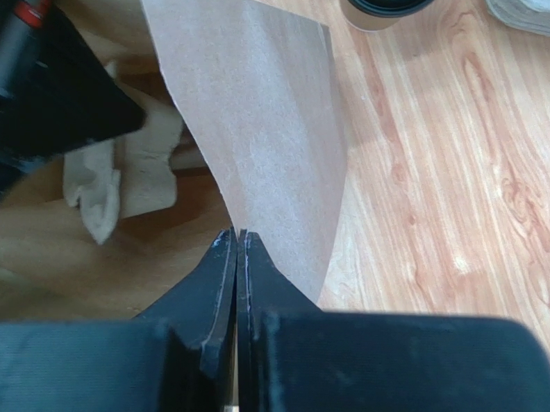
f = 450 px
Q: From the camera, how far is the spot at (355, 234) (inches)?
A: 18.4 inches.
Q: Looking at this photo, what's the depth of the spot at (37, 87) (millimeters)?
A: 168 millimeters.
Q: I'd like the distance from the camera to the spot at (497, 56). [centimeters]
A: 45.2 centimeters.
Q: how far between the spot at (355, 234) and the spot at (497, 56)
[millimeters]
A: 223 millimeters.
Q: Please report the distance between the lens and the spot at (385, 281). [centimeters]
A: 47.0 centimeters.
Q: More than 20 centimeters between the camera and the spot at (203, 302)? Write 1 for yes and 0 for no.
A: 0
